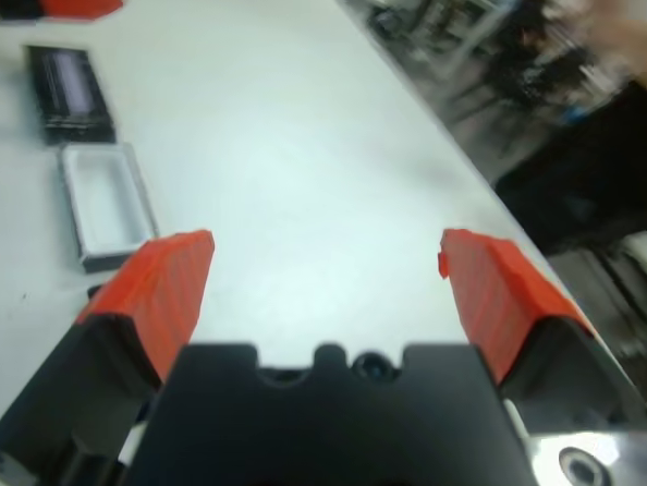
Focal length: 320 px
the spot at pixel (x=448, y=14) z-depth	281.2 centimeters.
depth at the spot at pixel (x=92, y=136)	26.8 centimeters.
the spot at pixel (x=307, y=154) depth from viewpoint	41.2 centimeters.
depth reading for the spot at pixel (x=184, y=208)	28.3 centimeters.
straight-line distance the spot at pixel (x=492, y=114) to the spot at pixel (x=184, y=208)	339.0 centimeters.
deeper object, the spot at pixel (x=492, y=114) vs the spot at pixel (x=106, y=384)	The spot at pixel (x=492, y=114).
